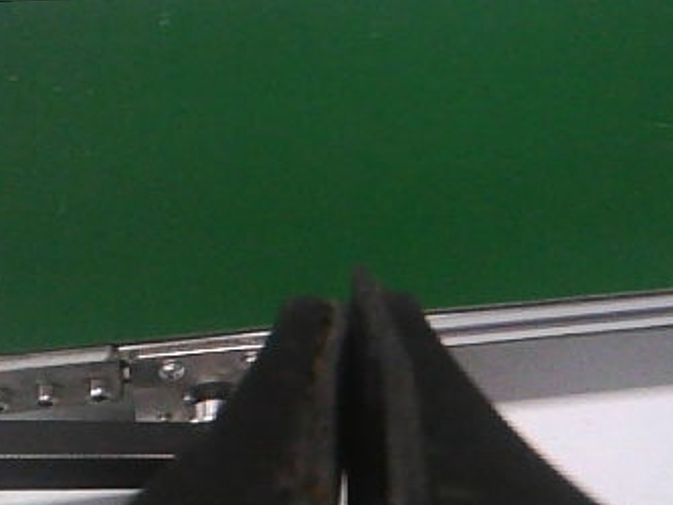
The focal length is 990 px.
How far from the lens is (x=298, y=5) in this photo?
1.249 feet

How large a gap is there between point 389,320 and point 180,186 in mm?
234

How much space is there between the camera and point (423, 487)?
7.5 centimetres

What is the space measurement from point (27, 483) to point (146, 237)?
80 mm

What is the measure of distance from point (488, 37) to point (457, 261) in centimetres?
10.4

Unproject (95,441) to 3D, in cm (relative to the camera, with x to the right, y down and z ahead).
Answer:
(-7.0, 5.4, 29.9)

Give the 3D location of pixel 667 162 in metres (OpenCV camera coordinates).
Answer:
(0.117, -0.032, 0.350)

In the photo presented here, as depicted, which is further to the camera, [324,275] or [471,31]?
[471,31]

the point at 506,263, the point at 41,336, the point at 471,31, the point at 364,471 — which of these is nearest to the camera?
the point at 364,471

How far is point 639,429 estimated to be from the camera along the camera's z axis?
37.0 cm

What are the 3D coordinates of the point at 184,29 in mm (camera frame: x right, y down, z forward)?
(-58, -85, 371)

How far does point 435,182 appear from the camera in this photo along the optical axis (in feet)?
1.113

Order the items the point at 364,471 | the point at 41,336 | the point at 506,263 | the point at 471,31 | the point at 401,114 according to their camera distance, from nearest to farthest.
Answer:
the point at 364,471 < the point at 41,336 < the point at 506,263 < the point at 401,114 < the point at 471,31

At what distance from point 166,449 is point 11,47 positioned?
160mm

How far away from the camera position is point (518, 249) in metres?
0.326

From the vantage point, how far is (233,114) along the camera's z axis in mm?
350

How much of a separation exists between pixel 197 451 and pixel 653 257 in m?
0.271

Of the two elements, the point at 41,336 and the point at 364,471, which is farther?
the point at 41,336

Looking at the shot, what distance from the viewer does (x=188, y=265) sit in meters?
0.315

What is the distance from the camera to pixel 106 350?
0.298 metres

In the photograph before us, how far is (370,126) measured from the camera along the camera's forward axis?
351mm

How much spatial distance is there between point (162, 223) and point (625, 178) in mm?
159
